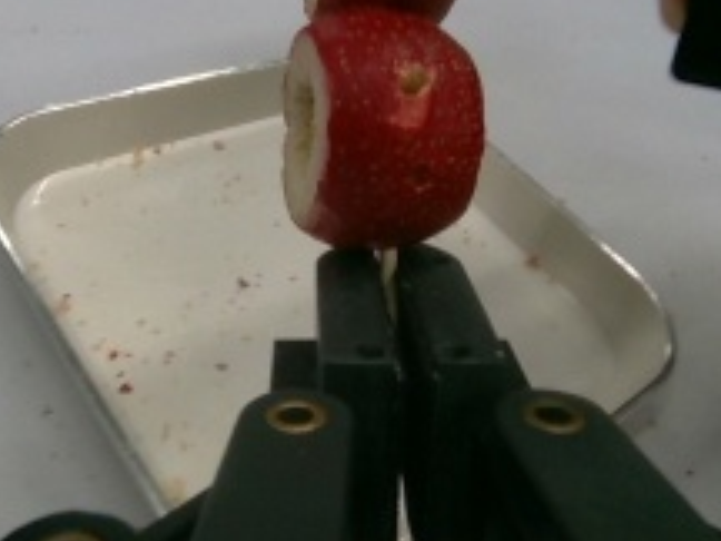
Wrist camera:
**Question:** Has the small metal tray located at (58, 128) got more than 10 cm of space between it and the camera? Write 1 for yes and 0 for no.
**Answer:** 1

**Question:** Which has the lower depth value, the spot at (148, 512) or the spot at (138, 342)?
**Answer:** the spot at (148, 512)

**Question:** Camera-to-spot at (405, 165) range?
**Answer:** approximately 8.4 cm

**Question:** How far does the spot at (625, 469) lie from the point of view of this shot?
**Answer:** approximately 6.4 cm

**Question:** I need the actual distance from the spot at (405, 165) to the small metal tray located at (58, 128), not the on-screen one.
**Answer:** approximately 14.3 cm

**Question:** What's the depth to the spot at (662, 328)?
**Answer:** approximately 20.3 cm

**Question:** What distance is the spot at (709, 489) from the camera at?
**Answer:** approximately 19.4 cm

